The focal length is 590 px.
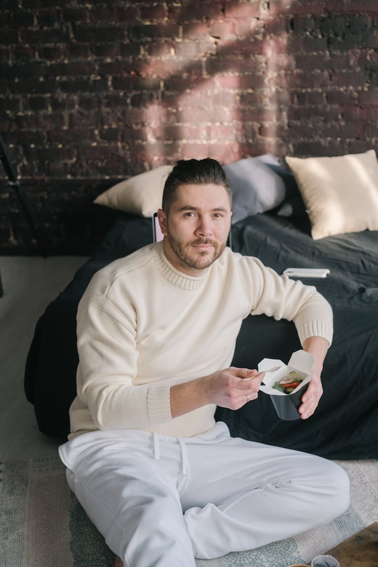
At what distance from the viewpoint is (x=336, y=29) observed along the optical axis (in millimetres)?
3836

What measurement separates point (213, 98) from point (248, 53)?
366 millimetres

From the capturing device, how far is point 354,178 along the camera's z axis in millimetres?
3330

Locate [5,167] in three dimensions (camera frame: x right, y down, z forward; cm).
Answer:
(-124, -79, 398)

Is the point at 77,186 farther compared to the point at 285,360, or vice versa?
the point at 77,186

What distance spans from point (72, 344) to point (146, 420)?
2.26 feet

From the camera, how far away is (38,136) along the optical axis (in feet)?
14.0

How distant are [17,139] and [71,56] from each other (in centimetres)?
71

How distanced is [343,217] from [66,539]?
2129 mm

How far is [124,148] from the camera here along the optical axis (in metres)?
4.23

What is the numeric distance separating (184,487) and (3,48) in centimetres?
352

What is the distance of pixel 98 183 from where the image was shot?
14.1 feet

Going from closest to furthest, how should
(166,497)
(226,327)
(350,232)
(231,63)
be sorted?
(166,497) → (226,327) → (350,232) → (231,63)

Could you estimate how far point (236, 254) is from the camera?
190 centimetres

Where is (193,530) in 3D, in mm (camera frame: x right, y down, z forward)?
(13, 659, 1572)

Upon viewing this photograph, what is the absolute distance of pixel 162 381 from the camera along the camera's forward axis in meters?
1.67

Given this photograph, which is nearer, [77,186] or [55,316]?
[55,316]

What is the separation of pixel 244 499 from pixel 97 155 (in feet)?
10.4

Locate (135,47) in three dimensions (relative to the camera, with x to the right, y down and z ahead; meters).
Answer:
(-0.36, -1.61, 4.01)

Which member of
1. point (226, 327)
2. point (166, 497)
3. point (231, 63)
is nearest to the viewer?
point (166, 497)

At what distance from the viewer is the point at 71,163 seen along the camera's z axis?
14.1 feet

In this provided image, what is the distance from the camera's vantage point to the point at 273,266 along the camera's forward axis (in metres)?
2.70

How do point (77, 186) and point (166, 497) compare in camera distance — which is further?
point (77, 186)
